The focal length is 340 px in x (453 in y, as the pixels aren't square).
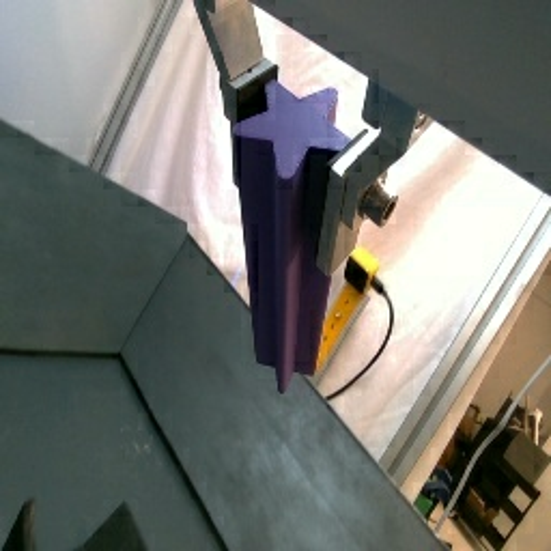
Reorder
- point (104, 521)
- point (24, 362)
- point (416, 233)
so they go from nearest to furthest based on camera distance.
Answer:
point (104, 521)
point (24, 362)
point (416, 233)

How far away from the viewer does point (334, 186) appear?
11.0cm

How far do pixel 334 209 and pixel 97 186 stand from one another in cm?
49.3

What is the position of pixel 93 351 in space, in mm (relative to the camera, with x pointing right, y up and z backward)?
(-254, -80, -485)

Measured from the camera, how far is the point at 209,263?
63.4 cm

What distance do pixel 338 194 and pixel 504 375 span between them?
5.18 meters

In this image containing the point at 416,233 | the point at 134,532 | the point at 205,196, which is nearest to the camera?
the point at 134,532

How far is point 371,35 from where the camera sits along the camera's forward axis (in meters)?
0.07

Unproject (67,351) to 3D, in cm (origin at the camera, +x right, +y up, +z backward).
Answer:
(-27.2, -7.5, -45.3)

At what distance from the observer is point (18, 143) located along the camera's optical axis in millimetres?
417

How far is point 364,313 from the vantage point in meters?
0.60

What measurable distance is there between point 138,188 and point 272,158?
83.9cm

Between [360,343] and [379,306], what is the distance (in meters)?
0.06

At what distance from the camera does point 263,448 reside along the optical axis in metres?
0.46

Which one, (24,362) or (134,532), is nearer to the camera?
(134,532)

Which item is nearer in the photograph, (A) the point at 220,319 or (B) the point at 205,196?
(A) the point at 220,319

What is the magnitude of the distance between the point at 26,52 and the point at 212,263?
1.976 feet

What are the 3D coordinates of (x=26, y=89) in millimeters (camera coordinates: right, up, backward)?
(-579, 339, -798)

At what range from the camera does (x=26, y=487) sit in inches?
12.12

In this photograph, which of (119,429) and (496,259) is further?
(496,259)

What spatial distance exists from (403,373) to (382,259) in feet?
0.49

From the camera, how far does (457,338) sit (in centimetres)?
50.4

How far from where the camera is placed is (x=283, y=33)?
0.77 metres
